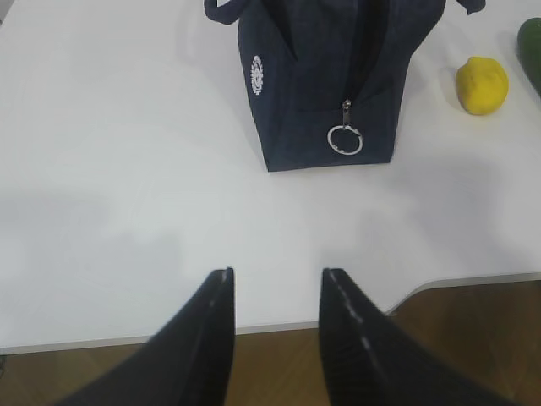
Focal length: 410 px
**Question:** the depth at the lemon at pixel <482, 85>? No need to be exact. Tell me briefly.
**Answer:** Maybe 0.43m.

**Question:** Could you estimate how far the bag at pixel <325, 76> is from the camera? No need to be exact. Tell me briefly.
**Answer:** About 0.32m.

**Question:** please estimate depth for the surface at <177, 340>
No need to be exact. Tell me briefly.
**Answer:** About 0.08m.

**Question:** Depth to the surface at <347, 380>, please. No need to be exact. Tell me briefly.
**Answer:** Estimated at 0.09m.

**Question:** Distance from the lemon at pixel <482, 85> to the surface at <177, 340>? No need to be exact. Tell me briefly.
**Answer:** Around 0.44m, point to point.

